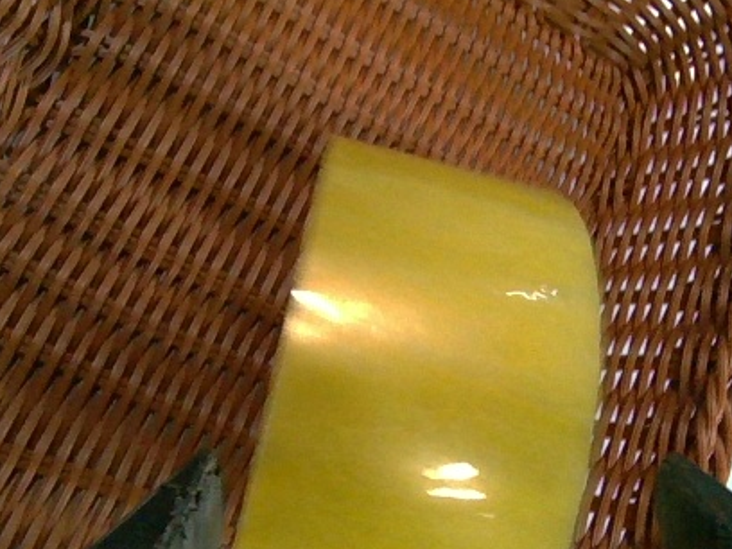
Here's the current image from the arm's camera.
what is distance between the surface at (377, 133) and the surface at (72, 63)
About 8.9 centimeters

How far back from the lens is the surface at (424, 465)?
About 9.2 centimeters

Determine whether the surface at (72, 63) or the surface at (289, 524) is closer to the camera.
The surface at (289, 524)

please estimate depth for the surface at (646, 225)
About 24.1 centimeters

